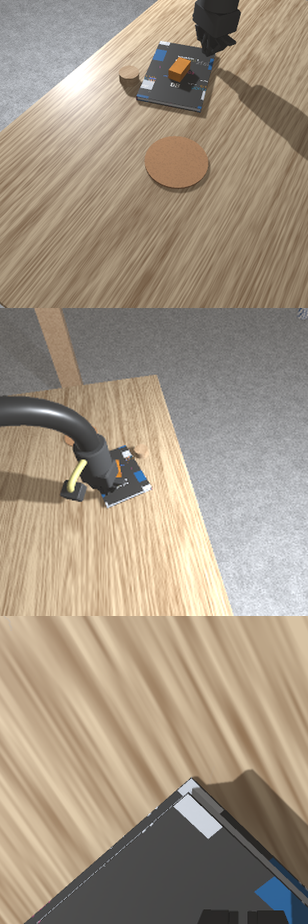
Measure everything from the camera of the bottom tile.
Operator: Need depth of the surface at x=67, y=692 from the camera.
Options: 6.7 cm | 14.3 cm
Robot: 14.3 cm
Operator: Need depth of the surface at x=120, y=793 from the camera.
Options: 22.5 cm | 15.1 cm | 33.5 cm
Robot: 15.1 cm
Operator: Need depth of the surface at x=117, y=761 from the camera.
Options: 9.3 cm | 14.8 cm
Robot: 14.8 cm
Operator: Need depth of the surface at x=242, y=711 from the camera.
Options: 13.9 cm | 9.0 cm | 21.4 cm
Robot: 13.9 cm
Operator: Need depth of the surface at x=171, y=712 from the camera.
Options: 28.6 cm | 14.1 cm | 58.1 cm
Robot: 14.1 cm
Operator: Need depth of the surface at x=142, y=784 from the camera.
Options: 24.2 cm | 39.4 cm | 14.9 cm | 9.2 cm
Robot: 14.9 cm
